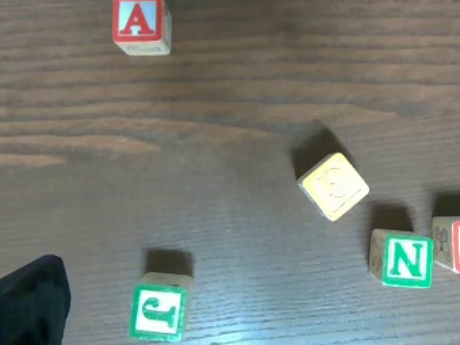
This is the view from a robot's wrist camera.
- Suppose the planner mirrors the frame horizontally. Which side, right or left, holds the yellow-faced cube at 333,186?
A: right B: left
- B
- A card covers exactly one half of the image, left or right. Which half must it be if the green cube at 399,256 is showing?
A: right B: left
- B
